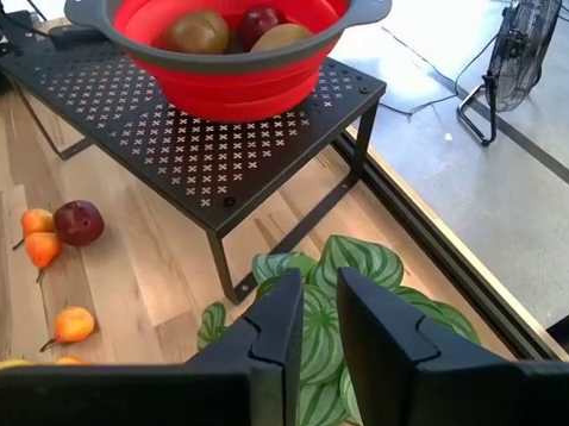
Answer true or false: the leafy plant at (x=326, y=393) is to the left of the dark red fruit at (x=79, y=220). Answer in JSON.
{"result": "false"}

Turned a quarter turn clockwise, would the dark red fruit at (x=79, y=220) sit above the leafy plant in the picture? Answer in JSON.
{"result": "yes"}

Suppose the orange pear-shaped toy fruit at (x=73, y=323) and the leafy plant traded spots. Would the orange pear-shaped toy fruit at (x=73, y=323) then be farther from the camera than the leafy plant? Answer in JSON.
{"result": "no"}

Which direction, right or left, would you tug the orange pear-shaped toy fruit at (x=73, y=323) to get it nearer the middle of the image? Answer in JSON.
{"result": "right"}

